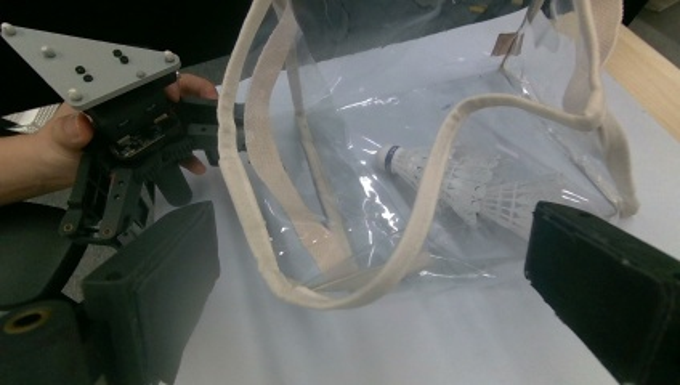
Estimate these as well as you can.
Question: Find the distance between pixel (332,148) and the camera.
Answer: 13.9 inches

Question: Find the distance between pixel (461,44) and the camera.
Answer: 16.8 inches

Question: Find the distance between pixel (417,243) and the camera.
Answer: 5.7 inches

